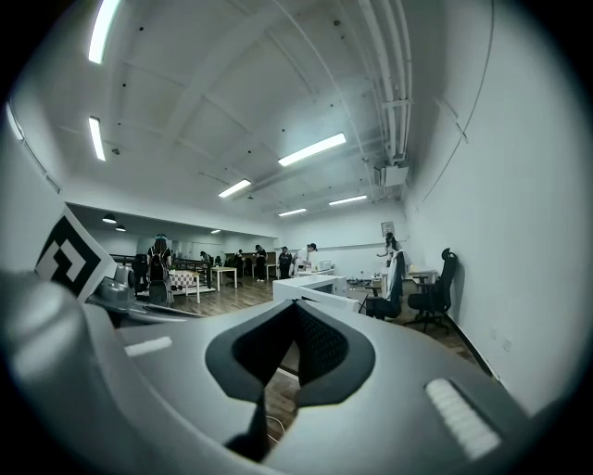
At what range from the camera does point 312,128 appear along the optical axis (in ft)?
8.271

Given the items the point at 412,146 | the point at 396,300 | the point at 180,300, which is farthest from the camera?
the point at 180,300

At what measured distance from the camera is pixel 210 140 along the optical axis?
2.607 metres

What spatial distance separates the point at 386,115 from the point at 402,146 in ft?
1.960

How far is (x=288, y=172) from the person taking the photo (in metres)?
3.812

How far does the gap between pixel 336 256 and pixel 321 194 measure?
2609 mm

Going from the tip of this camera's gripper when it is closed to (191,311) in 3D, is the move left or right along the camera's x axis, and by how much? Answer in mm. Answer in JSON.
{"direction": "left", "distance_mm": 2261}

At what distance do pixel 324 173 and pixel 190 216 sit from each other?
14.406ft

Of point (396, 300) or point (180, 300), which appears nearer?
point (396, 300)

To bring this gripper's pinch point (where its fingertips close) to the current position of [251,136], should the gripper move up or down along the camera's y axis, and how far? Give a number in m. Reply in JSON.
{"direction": "up", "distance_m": 2.195}

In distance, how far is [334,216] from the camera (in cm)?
592.4

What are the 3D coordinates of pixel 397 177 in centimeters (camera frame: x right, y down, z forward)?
(245.9, -134.9, 284.6)

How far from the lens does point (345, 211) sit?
568.7 centimetres

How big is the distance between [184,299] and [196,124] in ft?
13.955

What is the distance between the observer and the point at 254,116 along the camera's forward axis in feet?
7.150

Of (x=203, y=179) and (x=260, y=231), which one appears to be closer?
(x=203, y=179)

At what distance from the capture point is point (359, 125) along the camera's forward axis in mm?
2315

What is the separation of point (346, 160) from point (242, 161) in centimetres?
277.3

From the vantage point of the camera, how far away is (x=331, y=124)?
2402mm

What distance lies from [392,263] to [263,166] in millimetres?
3780

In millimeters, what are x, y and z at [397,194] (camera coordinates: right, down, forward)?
(3715, -1438, 4457)

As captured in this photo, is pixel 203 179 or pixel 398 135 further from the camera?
pixel 203 179

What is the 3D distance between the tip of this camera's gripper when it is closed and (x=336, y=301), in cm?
44.9

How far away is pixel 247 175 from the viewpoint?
4.034 meters

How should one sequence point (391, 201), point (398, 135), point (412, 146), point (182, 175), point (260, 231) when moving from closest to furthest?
point (398, 135)
point (412, 146)
point (182, 175)
point (391, 201)
point (260, 231)

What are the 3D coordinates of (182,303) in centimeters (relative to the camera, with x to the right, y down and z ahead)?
(-279.1, 173.5, 266.9)

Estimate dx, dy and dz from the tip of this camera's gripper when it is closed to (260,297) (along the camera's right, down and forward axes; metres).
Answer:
(-1.041, 1.821, 3.714)
